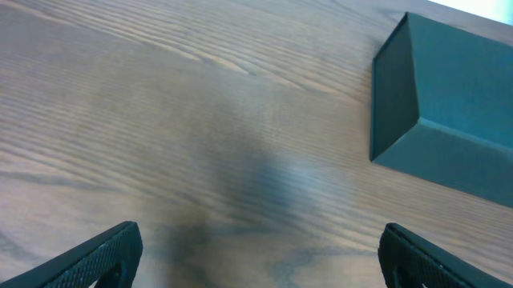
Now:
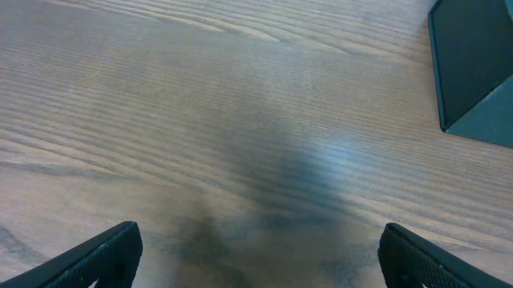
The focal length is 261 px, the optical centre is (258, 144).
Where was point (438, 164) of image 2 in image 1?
[364, 188]
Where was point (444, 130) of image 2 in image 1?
[371, 161]
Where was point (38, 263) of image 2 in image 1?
[32, 261]
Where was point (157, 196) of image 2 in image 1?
[136, 205]
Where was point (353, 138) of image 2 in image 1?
[300, 163]
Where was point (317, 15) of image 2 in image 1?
[282, 52]
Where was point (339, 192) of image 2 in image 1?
[285, 207]
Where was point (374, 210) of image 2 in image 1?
[311, 223]
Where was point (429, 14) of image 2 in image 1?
[373, 59]
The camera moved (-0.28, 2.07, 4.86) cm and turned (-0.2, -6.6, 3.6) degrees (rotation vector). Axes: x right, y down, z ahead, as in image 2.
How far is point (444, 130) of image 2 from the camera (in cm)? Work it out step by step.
Match in image 1: (371, 161)
Lens distortion: small
Without the rotation = (371, 161) rotated by (0.2, 6.6, -3.6) degrees = (410, 153)
Shift in x = 410 - 444 = -34 px
Pixels from centre = 410 - 258 = 152 px
Depth = (focal length × move right - pixels from centre × move ahead) / shift = (261 × (-0.28) - 152 × 4.86) / (-34) = (-73.08 - 738.72) / (-34) = -811.8 / (-34) = 23.9 cm
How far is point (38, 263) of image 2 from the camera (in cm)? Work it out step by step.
Match in image 1: (32, 261)
Lens distortion: small
Without the rotation = (32, 261) rotated by (0.2, 6.6, -3.6) degrees = (87, 262)
Shift in x = 87 - 38 = 49 px
Pixels from centre = 87 - 258 = -171 px
Depth = (focal length × move right - pixels from centre × move ahead) / shift = (261 × (-0.28) - (-171) × 4.86) / 49 = (-73.08 - (-831.06)) / 49 = 757.98 / 49 = 15.5 cm
